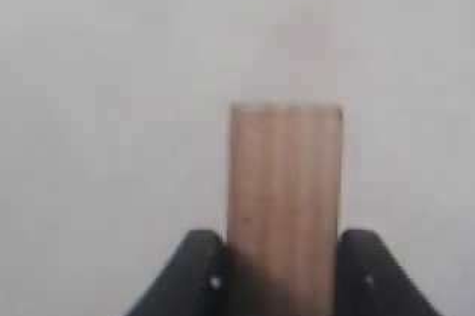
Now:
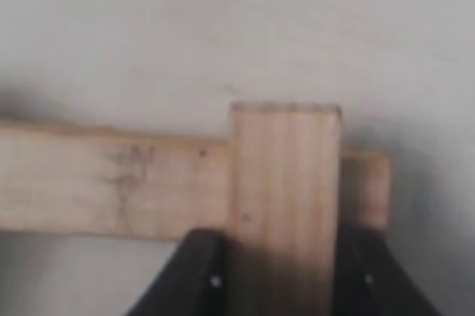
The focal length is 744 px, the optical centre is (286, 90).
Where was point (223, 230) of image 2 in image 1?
moved
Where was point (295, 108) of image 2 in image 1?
moved
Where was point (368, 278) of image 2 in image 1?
on the gripper
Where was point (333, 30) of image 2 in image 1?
out of view
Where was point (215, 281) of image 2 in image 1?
on the gripper
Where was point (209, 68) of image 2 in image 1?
out of view
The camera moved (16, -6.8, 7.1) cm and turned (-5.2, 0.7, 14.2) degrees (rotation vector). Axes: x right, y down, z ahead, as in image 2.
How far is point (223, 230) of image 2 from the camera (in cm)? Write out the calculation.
Same point in image 1: it moved, so can't triangulate
Depth by eye ~ 11.2 cm
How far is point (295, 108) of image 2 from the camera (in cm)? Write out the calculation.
Same point in image 1: it moved, so can't triangulate
Depth by eye ~ 10.5 cm
